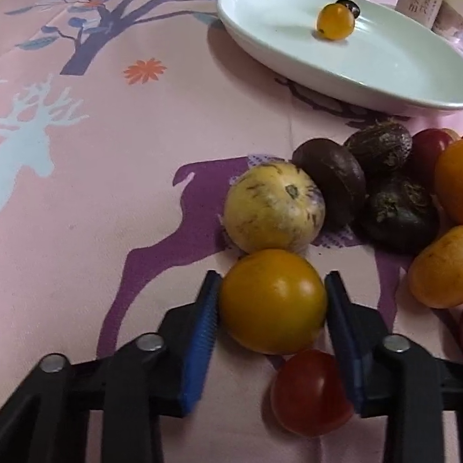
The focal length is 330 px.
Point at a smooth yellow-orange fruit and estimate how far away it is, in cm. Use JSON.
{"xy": [272, 300], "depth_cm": 9.9}
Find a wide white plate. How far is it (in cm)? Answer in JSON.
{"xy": [391, 65], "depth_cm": 28.7}
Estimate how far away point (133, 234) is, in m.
0.138
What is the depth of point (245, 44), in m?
0.210
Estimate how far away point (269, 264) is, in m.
0.106
